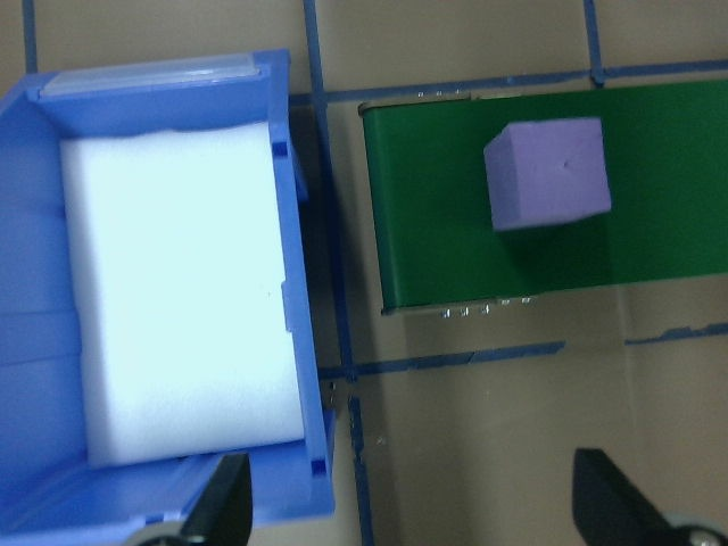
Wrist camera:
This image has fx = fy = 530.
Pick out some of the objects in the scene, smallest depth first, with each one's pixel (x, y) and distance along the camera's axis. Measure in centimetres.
1. purple cube: [551, 172], 34.1 cm
2. blue plastic bin: [50, 495], 34.5 cm
3. white foam sheet: [178, 271], 40.8 cm

